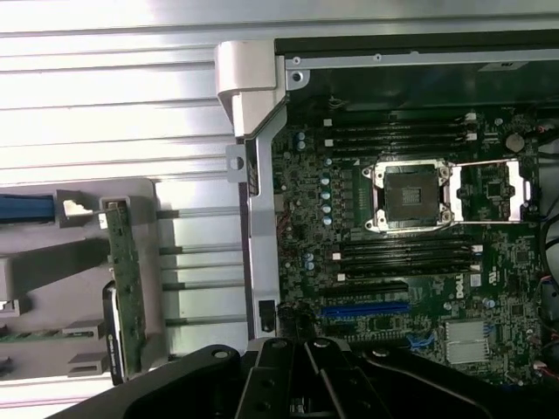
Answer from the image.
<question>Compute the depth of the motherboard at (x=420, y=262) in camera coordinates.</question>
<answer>36.1 centimeters</answer>
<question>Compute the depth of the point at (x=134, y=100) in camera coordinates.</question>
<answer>36.7 centimeters</answer>
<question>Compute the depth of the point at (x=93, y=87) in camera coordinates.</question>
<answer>36.6 centimeters</answer>
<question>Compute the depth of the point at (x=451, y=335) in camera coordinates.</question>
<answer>36.3 centimeters</answer>
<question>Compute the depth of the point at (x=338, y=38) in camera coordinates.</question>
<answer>20.5 centimeters</answer>
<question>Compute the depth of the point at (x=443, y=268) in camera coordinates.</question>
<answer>35.7 centimeters</answer>
